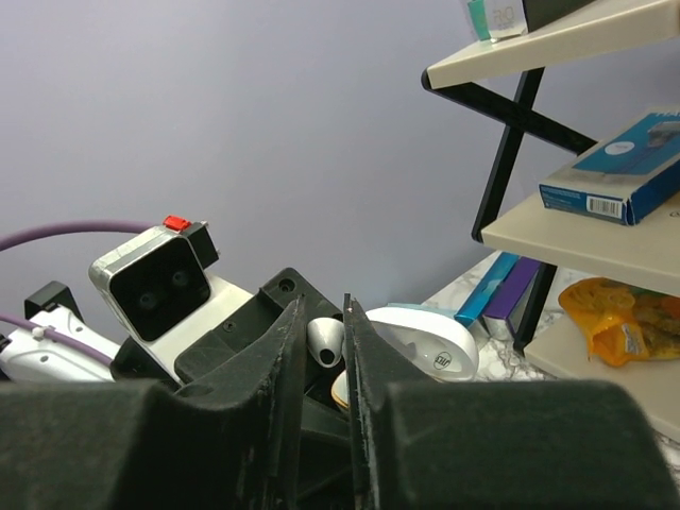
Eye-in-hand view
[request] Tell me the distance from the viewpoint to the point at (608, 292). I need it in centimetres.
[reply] Approximately 51.0 centimetres.
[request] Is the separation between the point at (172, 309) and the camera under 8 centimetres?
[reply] No.
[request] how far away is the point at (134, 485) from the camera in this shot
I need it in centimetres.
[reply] Maybe 3.7 centimetres.
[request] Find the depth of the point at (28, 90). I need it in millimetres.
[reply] 569 millimetres from the camera.
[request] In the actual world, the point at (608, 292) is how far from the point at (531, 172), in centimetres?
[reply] Best guess: 42.0 centimetres.
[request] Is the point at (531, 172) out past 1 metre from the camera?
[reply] No.
